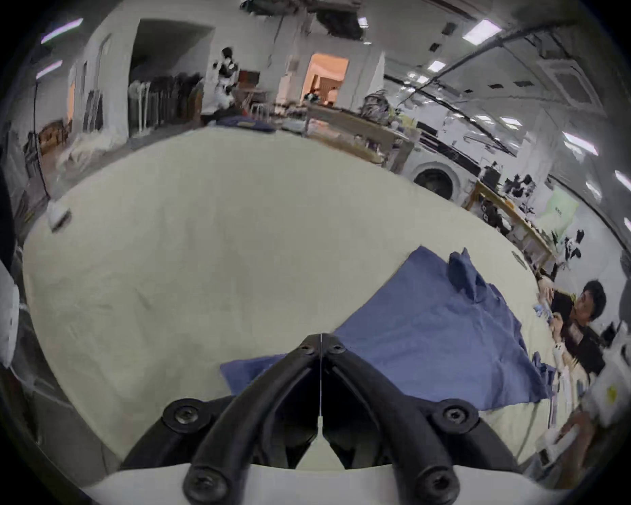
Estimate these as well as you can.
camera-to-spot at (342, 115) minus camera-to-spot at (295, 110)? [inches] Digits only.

-67

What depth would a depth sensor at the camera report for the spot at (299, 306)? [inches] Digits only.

9

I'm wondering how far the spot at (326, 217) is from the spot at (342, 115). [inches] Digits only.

48

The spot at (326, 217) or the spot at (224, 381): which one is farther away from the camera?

spot at (326, 217)

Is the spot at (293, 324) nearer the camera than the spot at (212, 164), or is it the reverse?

spot at (293, 324)

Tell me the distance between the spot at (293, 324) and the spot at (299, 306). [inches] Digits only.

1

